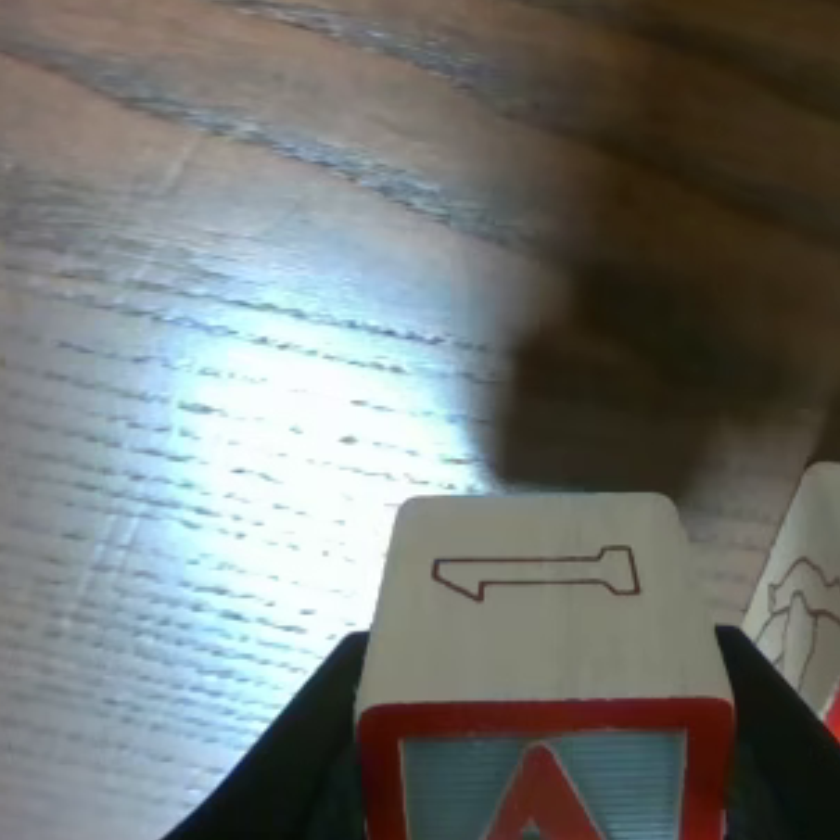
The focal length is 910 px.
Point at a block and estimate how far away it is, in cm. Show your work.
Pixel: (543, 705)
Endpoints: (362, 685), (727, 685)
Apparent span = 727 - 362 = 365 px
Physical span ~ 3.0 cm
Distance from the camera = focal length * physical span / apparent span = 910 * 3.0 / 365 = 7.5 cm
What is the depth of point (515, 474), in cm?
12.3
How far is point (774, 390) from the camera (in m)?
0.12
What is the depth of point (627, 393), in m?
0.12
